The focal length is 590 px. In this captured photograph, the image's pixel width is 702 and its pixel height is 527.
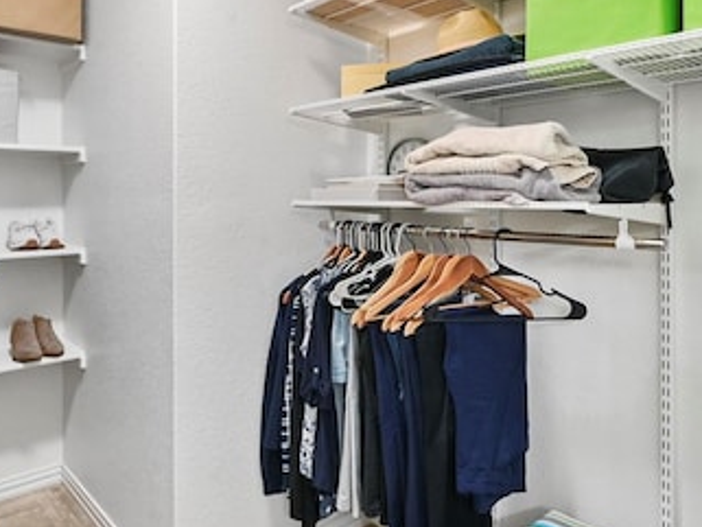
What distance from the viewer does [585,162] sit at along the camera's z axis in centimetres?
133

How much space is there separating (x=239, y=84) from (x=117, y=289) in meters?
0.85

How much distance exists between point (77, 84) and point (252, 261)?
1116 millimetres

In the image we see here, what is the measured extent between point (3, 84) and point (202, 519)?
5.52 feet

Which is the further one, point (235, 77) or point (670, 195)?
point (235, 77)

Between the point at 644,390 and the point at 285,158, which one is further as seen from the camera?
the point at 285,158

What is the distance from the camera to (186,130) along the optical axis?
1.68 metres

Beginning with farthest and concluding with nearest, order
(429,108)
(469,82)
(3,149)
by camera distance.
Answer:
(3,149)
(429,108)
(469,82)

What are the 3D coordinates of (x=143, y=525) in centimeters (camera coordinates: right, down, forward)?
(-68, 83, 196)

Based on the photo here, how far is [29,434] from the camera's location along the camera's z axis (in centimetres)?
249

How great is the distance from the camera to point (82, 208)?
226 centimetres

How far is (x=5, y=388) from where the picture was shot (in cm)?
240

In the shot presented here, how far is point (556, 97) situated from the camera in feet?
5.43

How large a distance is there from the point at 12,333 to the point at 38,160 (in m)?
0.72

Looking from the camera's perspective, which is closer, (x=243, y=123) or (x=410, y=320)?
(x=410, y=320)

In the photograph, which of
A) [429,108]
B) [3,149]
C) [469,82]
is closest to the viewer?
[469,82]

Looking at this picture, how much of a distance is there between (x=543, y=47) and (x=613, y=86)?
0.36 m

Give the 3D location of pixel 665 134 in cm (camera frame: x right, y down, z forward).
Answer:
(75, -32, 147)

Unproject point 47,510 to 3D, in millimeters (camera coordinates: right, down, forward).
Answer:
(-1217, 966, 2364)

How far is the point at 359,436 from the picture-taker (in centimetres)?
174

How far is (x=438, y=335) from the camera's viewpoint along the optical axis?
154cm

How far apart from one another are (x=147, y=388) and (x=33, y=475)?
1050mm

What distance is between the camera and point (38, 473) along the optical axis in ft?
8.25
